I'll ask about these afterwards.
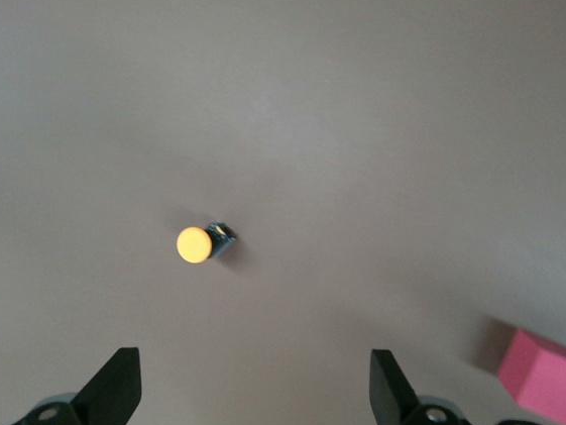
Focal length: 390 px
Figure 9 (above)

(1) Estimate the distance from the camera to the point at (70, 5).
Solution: 52.9 centimeters
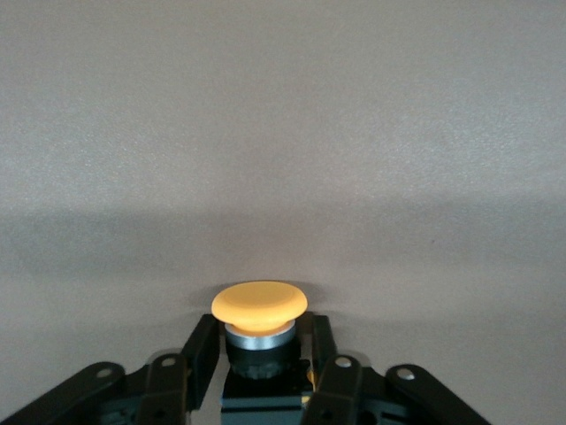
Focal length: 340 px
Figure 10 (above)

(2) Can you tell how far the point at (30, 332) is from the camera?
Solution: 15.8 centimeters
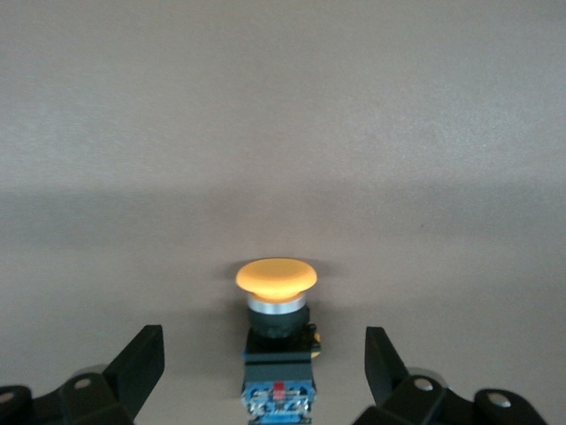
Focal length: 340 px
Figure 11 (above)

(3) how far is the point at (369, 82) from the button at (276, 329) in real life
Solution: 13.0 centimeters
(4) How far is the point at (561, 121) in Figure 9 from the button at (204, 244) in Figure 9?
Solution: 39.0 centimeters
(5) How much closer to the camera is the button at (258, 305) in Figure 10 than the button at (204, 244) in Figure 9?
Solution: 28.0 centimeters
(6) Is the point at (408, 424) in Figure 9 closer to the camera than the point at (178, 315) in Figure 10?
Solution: Yep
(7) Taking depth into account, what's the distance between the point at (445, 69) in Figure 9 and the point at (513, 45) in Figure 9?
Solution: 6.8 centimeters
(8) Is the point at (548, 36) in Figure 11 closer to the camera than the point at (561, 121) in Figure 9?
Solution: Yep
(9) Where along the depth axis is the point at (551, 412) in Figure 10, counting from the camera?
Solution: 15.8 centimeters
